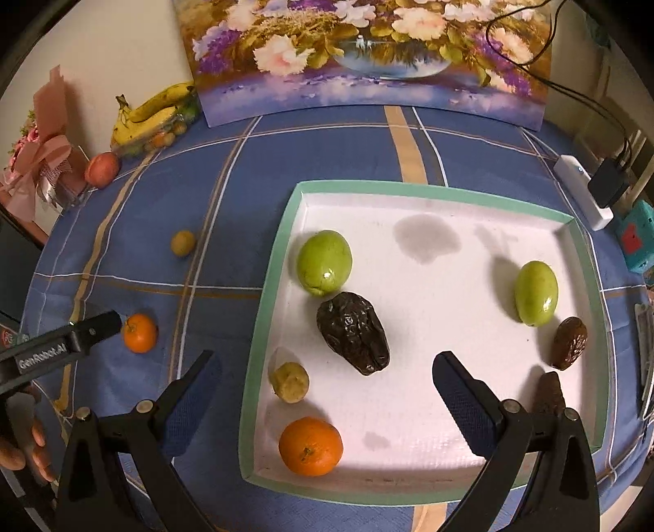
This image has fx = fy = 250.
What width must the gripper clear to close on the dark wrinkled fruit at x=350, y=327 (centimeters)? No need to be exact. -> Looks like 3 cm.
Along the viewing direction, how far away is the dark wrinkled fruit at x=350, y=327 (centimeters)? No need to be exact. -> The dark wrinkled fruit at x=350, y=327 sits about 15 cm away.
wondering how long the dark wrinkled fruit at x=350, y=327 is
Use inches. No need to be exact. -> 2 in, roughly.
